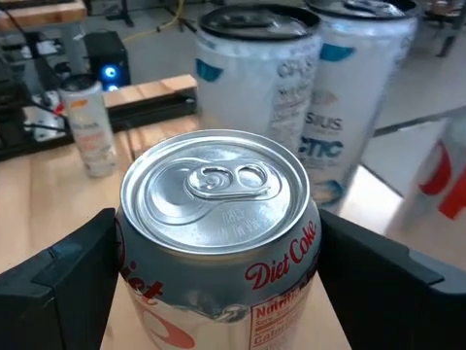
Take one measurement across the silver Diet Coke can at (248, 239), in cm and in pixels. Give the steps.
Actual span ≈ 5.7 cm
Opposite edges: (117, 239), (320, 239)
Span in pixels = 320 - 117 = 203 px
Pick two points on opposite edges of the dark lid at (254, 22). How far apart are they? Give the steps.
Actual span ≈ 5.2 cm
Opposite edges: (199, 22), (318, 22)
Span in pixels = 318 - 199 = 119 px
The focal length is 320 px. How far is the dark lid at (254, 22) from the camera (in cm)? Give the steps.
Depth = focal length × actual span / span in pixels = 320 × 5.2 / 119 = 14.0 cm
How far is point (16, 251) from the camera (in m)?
0.41
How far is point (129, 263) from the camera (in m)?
0.08
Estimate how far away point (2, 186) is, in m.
0.51
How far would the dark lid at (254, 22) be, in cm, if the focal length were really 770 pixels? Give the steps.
Depth = focal length × actual span / span in pixels = 770 × 5.2 / 119 = 33.6 cm
